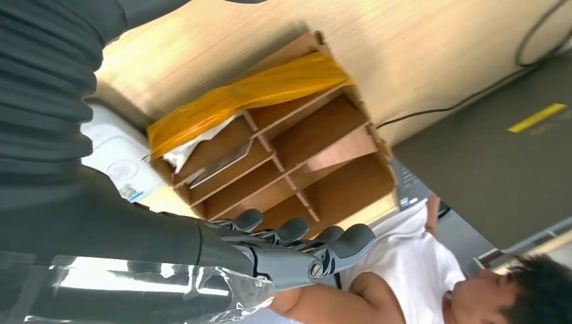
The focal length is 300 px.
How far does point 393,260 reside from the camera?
69.3cm

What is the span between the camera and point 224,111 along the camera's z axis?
10.43 inches
